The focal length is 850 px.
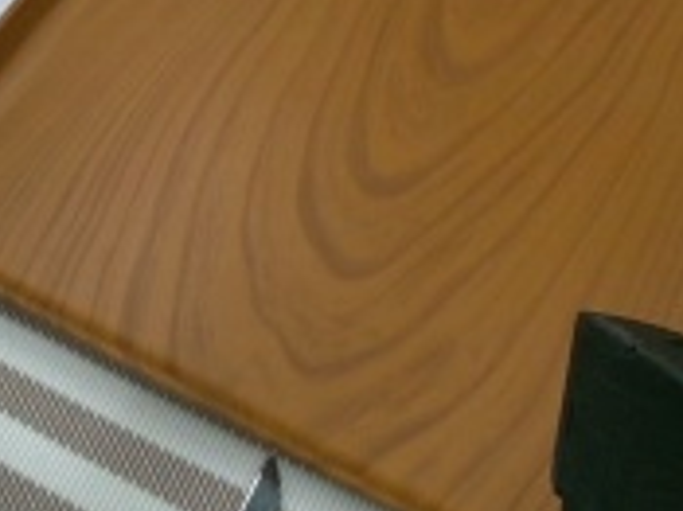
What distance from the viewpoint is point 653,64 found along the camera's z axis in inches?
11.01

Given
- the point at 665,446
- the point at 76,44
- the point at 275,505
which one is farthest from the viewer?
the point at 76,44

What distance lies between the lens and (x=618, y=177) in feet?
0.845

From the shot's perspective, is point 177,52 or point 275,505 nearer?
point 275,505

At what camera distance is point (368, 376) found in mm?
217

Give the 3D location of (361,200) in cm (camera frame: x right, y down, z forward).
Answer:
(0.4, -1.5, 24.0)

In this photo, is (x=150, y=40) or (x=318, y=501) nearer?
(x=318, y=501)

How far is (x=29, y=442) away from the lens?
197 millimetres

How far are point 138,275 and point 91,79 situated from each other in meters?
0.071

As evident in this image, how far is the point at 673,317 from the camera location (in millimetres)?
239

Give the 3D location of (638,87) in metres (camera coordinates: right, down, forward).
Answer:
(0.085, -0.049, 0.274)

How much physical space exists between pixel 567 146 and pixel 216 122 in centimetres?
10.0

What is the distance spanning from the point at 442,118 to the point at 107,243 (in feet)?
0.341

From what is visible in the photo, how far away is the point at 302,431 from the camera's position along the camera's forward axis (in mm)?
208

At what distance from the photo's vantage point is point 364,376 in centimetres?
21.7

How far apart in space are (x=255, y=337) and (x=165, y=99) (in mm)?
81

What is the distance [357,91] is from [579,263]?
7.9 centimetres

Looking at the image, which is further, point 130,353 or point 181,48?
point 181,48

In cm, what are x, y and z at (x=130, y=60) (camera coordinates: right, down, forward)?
(-6.5, -6.0, 25.7)

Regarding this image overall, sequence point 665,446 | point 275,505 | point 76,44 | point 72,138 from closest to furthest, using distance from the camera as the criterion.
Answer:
point 665,446 → point 275,505 → point 72,138 → point 76,44

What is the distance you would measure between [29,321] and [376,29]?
14.0cm

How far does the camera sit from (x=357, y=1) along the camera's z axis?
279 mm

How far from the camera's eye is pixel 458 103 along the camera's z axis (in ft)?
0.858
